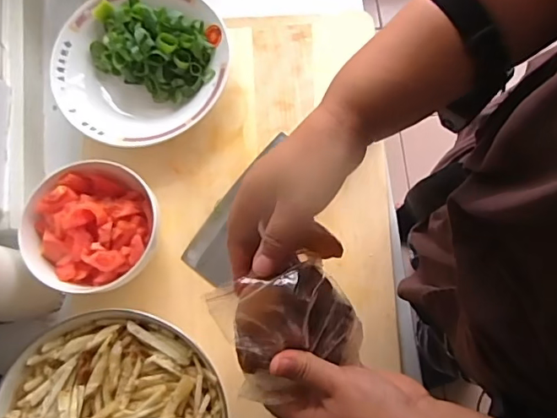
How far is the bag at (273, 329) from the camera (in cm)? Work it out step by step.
Edges: (236, 354), (355, 309)
Real size: about 9.7 cm
Apparent size = sqrt((355 - 236)^2 + (354 - 309)^2) = 127 px
Focal length: about 500 px
Depth = focal length * real size / apparent size = 500 * 9.7 / 127 = 38.2 cm
